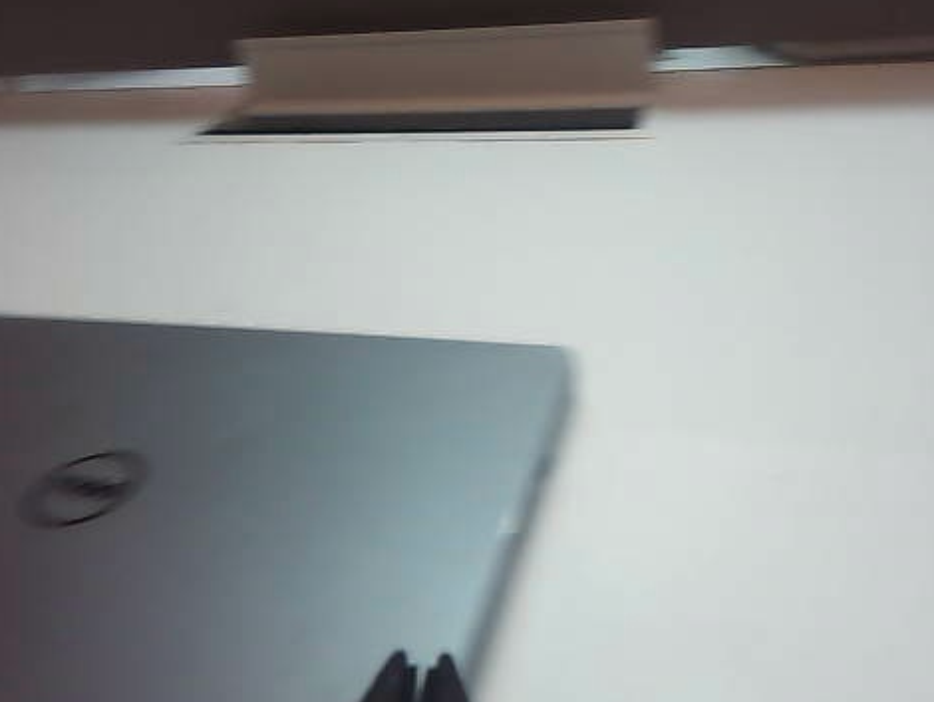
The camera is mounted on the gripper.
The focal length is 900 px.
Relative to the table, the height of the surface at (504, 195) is 0.0 centimetres.
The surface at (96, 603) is 2.2 centimetres above the table.
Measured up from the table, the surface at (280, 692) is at 2.1 centimetres.
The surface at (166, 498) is 2.3 centimetres above the table.
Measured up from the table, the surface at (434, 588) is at 2.1 centimetres.
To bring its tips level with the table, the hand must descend 14.4 centimetres.
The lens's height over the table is 22.4 centimetres.
